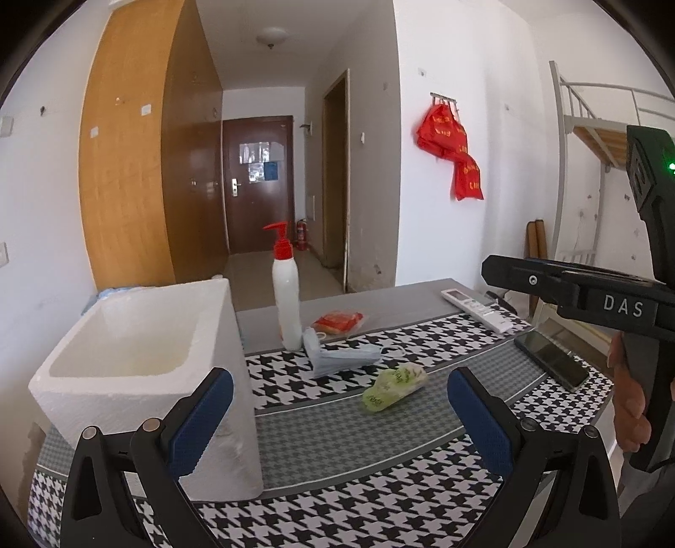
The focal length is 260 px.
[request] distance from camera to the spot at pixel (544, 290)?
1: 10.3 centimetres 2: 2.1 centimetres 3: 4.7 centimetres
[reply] 1
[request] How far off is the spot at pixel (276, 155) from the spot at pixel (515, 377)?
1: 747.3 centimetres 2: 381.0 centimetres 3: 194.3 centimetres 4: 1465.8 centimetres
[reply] 2
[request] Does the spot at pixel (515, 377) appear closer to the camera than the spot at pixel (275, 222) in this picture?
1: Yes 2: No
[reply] 1
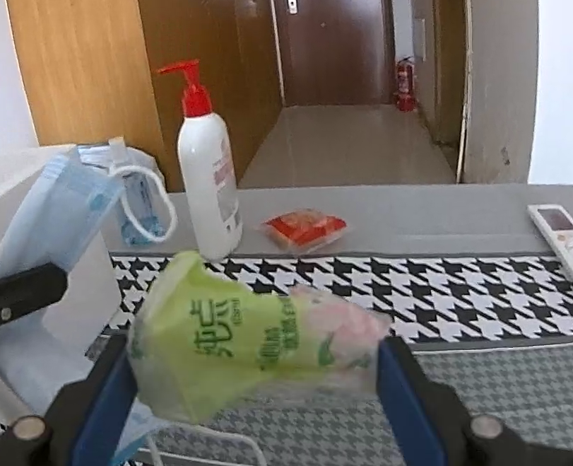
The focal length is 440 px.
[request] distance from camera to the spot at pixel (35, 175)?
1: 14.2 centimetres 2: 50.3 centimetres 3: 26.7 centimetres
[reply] 3
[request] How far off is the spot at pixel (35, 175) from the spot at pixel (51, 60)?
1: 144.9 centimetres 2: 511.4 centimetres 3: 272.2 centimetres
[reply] 1
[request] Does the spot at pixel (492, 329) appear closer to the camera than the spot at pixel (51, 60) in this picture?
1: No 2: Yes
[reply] 2
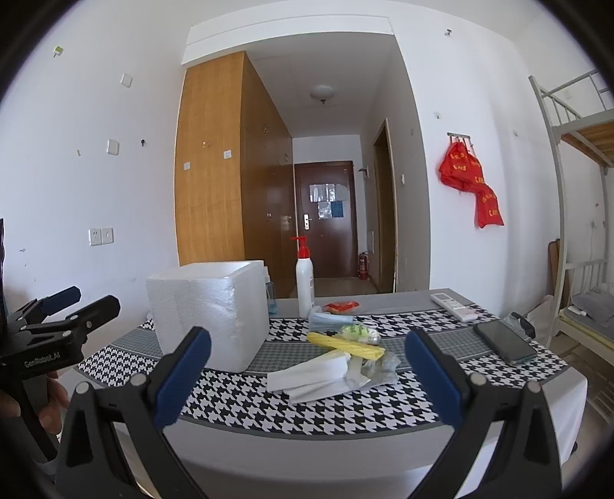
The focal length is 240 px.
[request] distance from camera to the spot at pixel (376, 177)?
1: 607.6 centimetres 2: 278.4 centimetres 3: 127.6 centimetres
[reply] 2
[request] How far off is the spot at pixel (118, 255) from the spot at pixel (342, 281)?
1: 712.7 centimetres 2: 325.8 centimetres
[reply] 2
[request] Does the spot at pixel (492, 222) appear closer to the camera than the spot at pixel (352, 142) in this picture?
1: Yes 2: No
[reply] 1
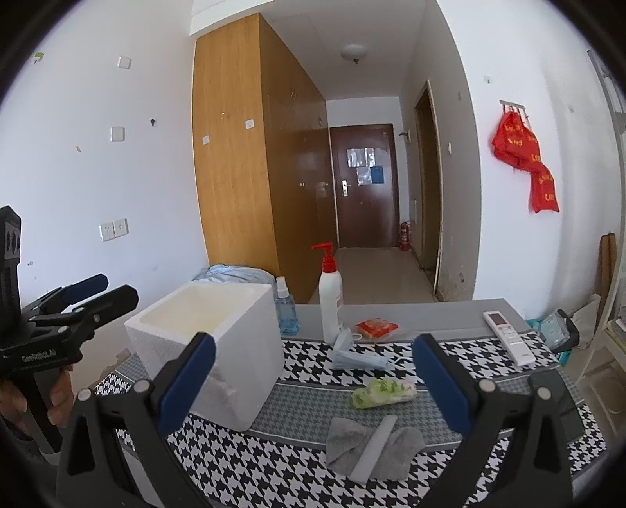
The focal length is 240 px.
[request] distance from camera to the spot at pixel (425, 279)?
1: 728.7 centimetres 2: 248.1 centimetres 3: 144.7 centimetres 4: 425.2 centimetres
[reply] 2
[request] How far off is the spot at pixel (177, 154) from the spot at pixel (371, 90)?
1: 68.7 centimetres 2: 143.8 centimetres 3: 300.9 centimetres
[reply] 3
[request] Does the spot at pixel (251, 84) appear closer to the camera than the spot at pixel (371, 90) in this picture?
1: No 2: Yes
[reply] 2
